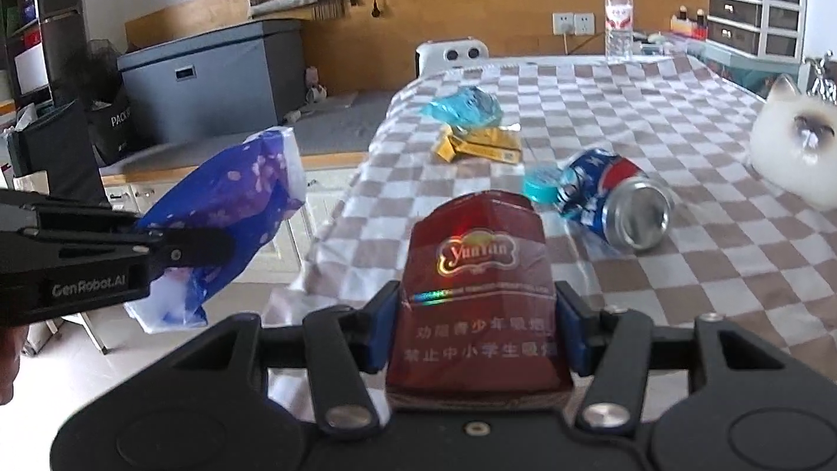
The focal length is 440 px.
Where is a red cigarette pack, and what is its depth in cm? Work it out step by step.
Position in the image: (480, 297)
Opposite edges: (400, 296), (555, 297)
Apparent size = sqrt((555 - 400)**2 + (297 - 296)**2) = 155 px
Physical size ~ 4.5 cm
Distance from the camera = focal length * physical size / apparent size = 440 * 4.5 / 155 = 12.8 cm
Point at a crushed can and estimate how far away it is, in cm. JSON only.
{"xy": [613, 206], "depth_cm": 31.6}
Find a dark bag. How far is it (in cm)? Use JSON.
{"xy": [115, 123], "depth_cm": 123.5}
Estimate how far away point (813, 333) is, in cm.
22.0
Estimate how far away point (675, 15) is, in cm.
160.1
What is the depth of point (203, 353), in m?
0.071
